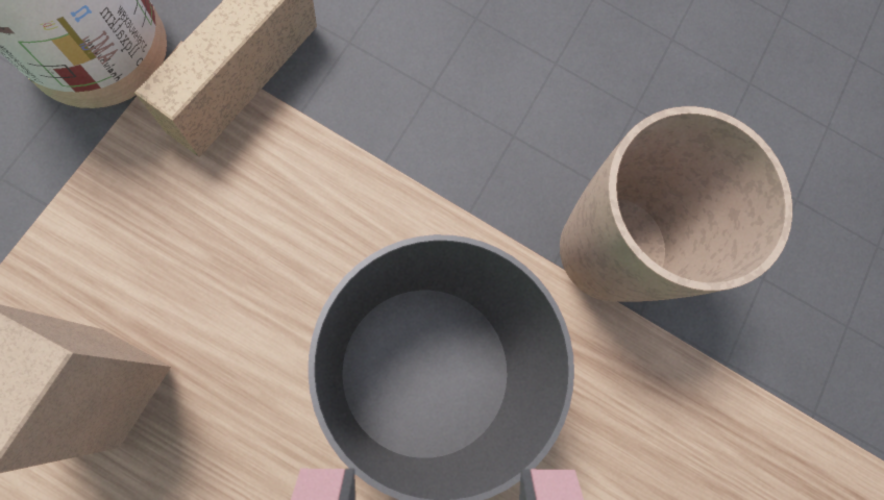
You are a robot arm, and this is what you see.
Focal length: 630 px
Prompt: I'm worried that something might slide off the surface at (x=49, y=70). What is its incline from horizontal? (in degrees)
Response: roughly 90 deg

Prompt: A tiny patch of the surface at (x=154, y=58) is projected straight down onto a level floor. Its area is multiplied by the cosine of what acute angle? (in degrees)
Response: roughly 90 deg

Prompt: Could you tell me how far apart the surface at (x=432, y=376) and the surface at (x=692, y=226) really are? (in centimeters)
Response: roughly 12.1 cm

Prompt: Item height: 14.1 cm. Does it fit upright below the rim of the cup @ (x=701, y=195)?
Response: nope

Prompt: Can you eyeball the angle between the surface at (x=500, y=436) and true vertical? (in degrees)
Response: roughly 8 deg

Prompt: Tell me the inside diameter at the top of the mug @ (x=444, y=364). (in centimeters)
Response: roughly 7.8 cm

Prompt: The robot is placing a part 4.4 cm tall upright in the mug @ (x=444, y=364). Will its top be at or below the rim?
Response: yep

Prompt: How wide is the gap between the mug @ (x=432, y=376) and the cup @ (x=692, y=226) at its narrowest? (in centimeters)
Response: roughly 2.6 cm

